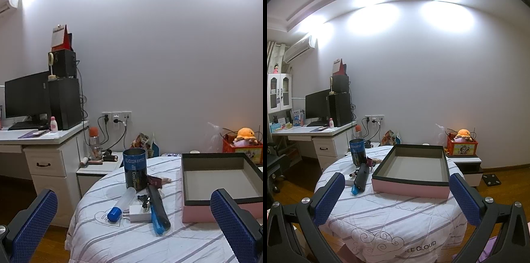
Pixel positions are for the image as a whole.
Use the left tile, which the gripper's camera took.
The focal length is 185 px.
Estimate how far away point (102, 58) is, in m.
1.42
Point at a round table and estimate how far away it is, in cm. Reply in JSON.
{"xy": [167, 257], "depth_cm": 27.8}
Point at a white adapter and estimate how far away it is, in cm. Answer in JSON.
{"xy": [137, 212], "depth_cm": 39.5}
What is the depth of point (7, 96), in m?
1.46
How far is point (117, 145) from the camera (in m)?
1.60
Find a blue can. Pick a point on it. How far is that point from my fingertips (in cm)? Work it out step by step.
Where the fingertips would meet: at (132, 184), depth: about 13.1 cm
Blue can: at (135, 168), depth: about 50.2 cm
Ahead = object depth - fingertip depth = 50.2 - 13.1 = 37.1 cm
Right of the fingertips: about 0.8 cm
Down from the fingertips: about 5.4 cm
Distance = sqrt(ahead^2 + right^2 + down^2) = sqrt(37.1^2 + 0.8^2 + 5.4^2) = 37.5 cm
